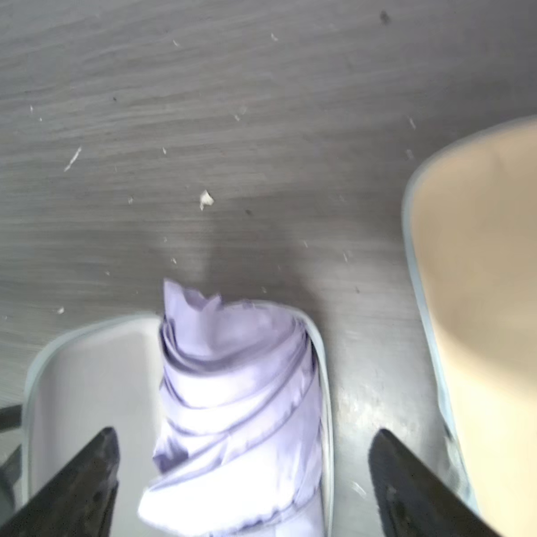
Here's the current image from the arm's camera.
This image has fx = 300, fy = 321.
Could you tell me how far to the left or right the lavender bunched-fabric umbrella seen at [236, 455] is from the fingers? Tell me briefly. It's 9 mm left.
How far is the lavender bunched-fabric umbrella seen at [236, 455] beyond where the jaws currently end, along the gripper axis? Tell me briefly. Roughly 19 mm.
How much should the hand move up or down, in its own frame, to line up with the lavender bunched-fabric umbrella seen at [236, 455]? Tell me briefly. Target offset 35 mm down.
